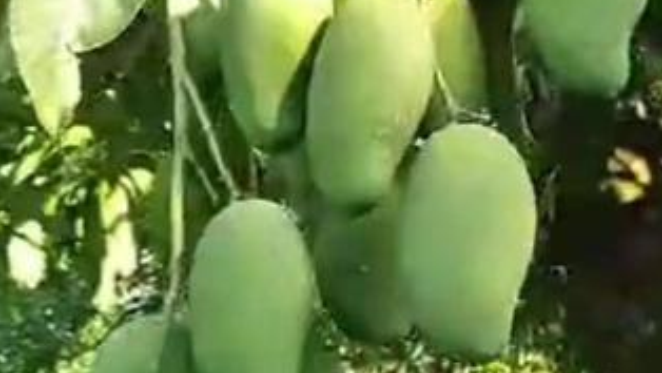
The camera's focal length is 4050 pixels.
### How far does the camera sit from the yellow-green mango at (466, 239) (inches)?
It's 71.2 inches away.

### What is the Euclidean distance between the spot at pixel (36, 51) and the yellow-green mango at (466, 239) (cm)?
21.5 centimetres or so.

